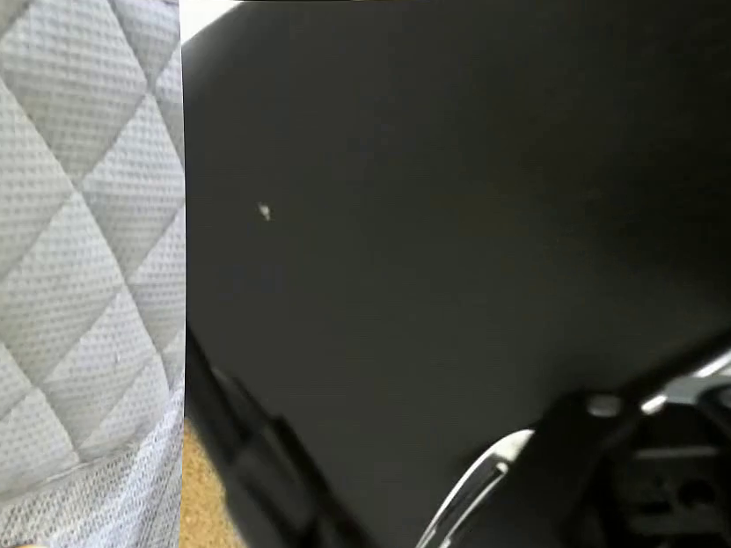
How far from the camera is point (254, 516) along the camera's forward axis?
0.108 m

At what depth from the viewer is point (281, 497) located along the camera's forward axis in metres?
0.099

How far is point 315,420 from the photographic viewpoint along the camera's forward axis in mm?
189

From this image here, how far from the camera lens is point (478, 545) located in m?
0.077
